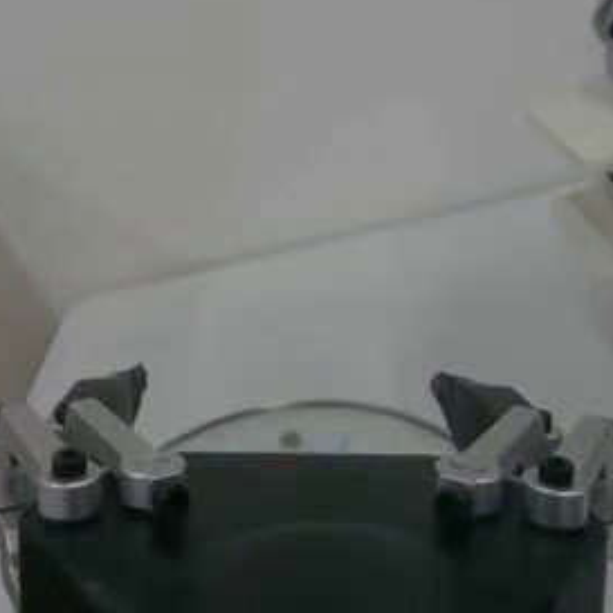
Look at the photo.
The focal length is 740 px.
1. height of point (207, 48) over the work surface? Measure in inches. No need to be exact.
8
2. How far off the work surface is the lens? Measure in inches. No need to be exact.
13
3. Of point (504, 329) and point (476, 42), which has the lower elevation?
point (504, 329)
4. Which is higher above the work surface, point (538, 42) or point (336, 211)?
point (538, 42)
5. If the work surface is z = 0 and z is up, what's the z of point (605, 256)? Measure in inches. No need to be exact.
5
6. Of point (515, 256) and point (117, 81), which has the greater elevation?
point (117, 81)
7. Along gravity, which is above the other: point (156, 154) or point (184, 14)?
point (184, 14)
